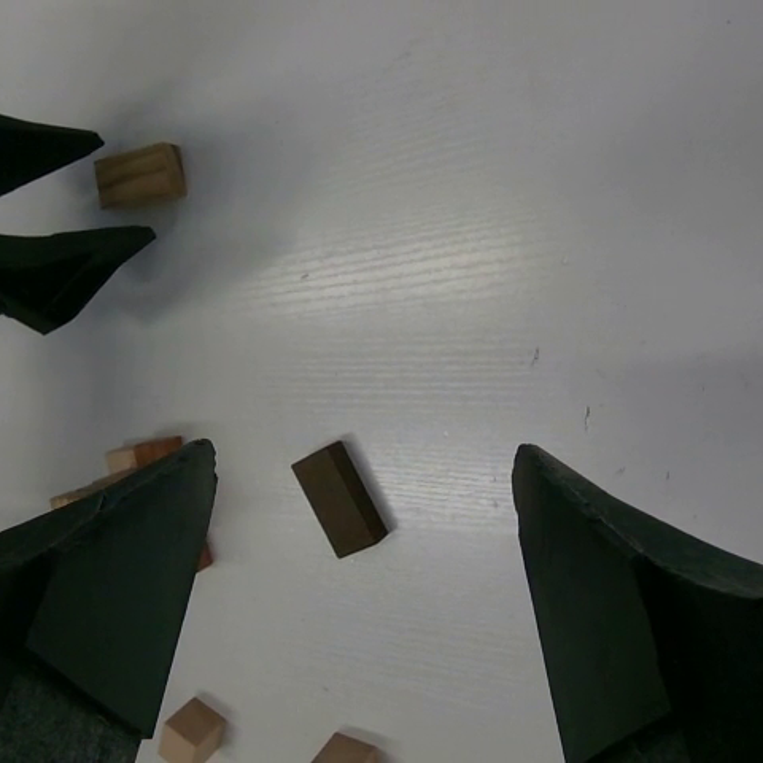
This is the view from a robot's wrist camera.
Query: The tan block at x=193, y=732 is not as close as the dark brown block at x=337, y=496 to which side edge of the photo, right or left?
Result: right
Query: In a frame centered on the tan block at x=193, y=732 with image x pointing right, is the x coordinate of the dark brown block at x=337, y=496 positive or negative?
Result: positive
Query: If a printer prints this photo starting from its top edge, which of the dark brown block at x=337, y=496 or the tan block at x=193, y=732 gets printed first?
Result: the dark brown block
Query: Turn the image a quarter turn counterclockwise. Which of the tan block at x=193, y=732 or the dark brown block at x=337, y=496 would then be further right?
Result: the tan block
